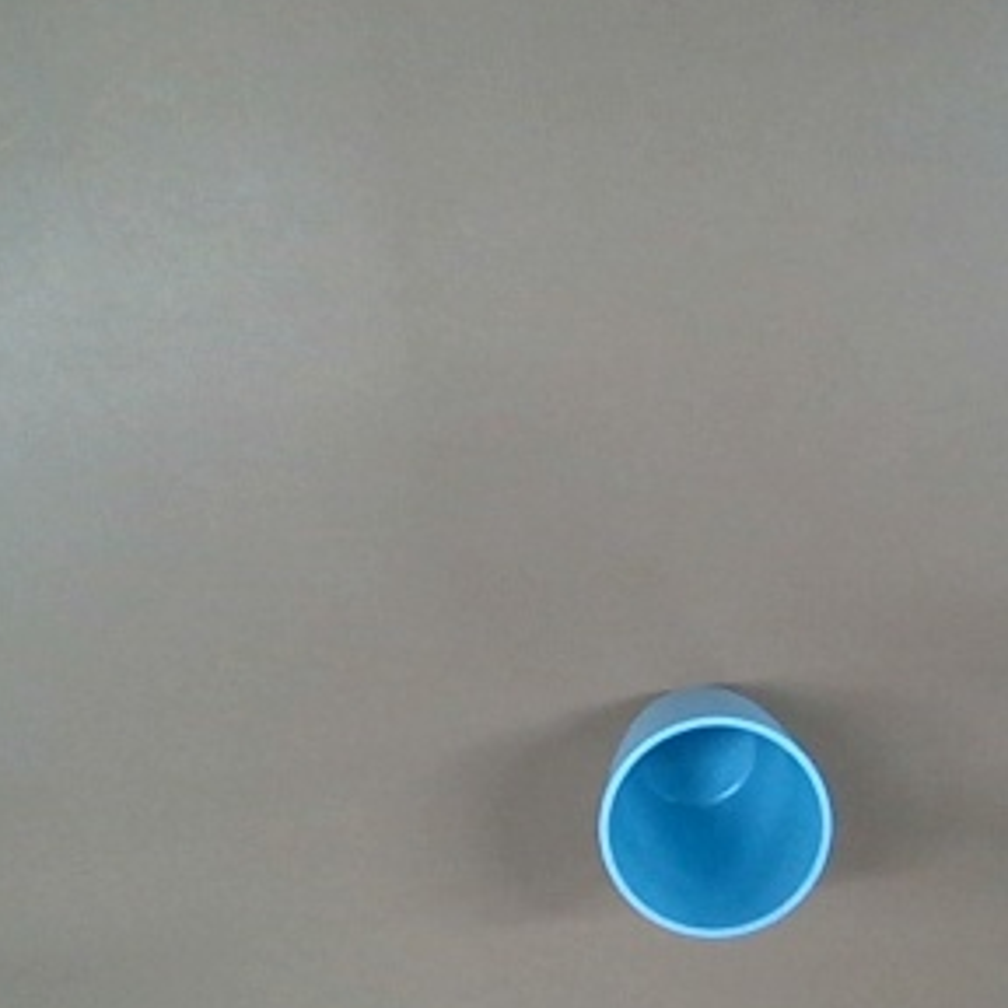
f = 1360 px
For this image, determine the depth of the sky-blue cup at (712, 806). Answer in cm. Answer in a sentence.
The sky-blue cup at (712, 806) sits 55.6 cm from the camera.
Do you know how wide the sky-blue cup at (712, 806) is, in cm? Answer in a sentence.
For the sky-blue cup at (712, 806), the width is 8.2 cm.
